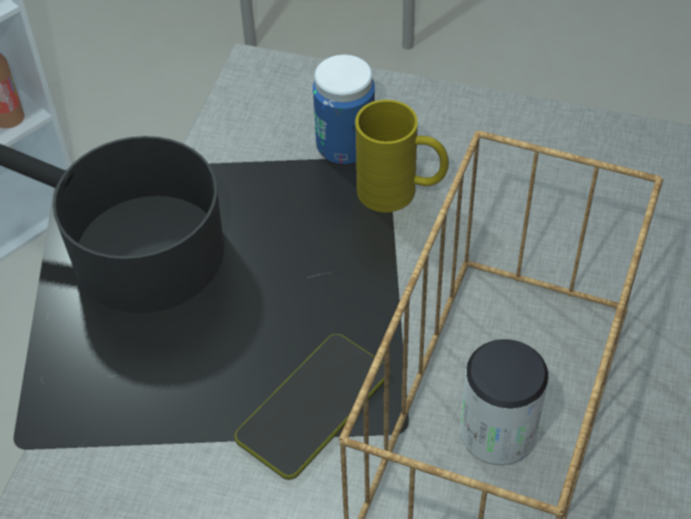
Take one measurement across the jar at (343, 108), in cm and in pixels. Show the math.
True span ≈ 12.4 cm
Endpoints: (343, 55), (343, 163)
Apparent span = 163 − 55 = 108 px
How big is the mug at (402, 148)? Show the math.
True span ≈ 11.9 cm
Endpoints: (402, 103), (402, 208)
Apparent span = 208 − 103 = 105 px
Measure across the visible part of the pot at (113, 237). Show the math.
True span ≈ 18.2 cm
Endpoints: (108, 143), (117, 309)
Apparent span = √((117 − 108)² + (309 − 143)²) = 166 px
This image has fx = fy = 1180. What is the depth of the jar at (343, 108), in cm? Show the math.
Distance from the camera = focal length × true span ÷ apparent span = 1180 × 12.4 ÷ 108 = 135.5 cm
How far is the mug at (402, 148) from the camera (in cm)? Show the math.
Distance from the camera = focal length × true span ÷ apparent span = 1180 × 11.9 ÷ 105 = 133.7 cm
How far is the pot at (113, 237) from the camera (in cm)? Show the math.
Distance from the camera = focal length × true span ÷ apparent span = 1180 × 18.2 ÷ 166 = 129.4 cm
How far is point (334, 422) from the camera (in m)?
1.150
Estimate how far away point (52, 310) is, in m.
1.253
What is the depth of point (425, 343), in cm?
121.6
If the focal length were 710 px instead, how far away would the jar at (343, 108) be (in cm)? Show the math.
Distance from the camera = focal length × true span ÷ apparent span = 710 × 12.4 ÷ 108 = 81.5 cm
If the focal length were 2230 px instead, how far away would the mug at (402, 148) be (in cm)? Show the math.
Distance from the camera = focal length × true span ÷ apparent span = 2230 × 11.9 ÷ 105 = 252.7 cm
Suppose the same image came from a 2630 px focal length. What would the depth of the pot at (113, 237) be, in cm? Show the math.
Distance from the camera = focal length × true span ÷ apparent span = 2630 × 18.2 ÷ 166 = 288.3 cm
